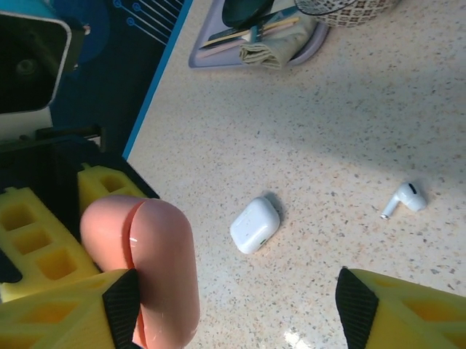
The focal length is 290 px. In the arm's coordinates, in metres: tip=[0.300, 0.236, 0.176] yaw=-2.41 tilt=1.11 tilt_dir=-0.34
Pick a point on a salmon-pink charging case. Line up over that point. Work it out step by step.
Salmon-pink charging case: at (128, 232)
Spot straight below the gripper: (403, 298)
Gap right in the picture ≈ -0.019 m
Gap up in the picture ≈ 0.015 m
Picture right, in the arm's axes = (cos(yaw), sin(yaw)) = (cos(-2.41), sin(-2.41)) = (-0.744, -0.668)
Picture up, in the arm's axes = (-sin(yaw), cos(yaw)) = (0.668, -0.744)
Move = gap right × picture right + gap up × picture up = -0.019 × (-0.744, -0.668) + 0.015 × (0.668, -0.744) = (0.024, 0.002) m
Goal = tip + move = (0.300, 0.236) + (0.024, 0.002) = (0.324, 0.238) m
Length of the move = √(0.024² + 0.002²) = 0.024 m
Lined up already (within 0.02 m)? 0.024 ≥ 0.02, so no
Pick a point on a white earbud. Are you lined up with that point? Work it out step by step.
White earbud: at (406, 194)
Spot straight below the gripper: (403, 298)
Gap right in the picture ≈ 0.023 m
Gap up in the picture ≈ 0.069 m
Picture right, in the arm's axes = (cos(yaw), sin(yaw)) = (cos(-2.41), sin(-2.41)) = (-0.744, -0.668)
Picture up, in the arm's axes = (-sin(yaw), cos(yaw)) = (0.668, -0.744)
Move = gap right × picture right + gap up × picture up = 0.023 × (-0.744, -0.668) + 0.069 × (0.668, -0.744) = (0.029, -0.067) m
Goal = tip + move = (0.300, 0.236) + (0.029, -0.067) = (0.329, 0.169) m
Length of the move = √(0.029² + (-0.067)²) = 0.073 m
Lined up (within 0.02 m)? 0.073 ≥ 0.02, so no
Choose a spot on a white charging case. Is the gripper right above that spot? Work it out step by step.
White charging case: at (258, 222)
Spot straight below the gripper: (403, 298)
Gap right in the picture ≈ -0.112 m
Gap up in the picture ≈ 0.077 m
Picture right, in the arm's axes = (cos(yaw), sin(yaw)) = (cos(-2.41), sin(-2.41)) = (-0.744, -0.668)
Picture up, in the arm's axes = (-sin(yaw), cos(yaw)) = (0.668, -0.744)
Move = gap right × picture right + gap up × picture up = -0.112 × (-0.744, -0.668) + 0.077 × (0.668, -0.744) = (0.135, 0.018) m
Goal = tip + move = (0.300, 0.236) + (0.135, 0.018) = (0.435, 0.254) m
Length of the move = √(0.135² + 0.018²) = 0.136 m
Lined up (within 0.02 m)? 0.136 ≥ 0.02, so no
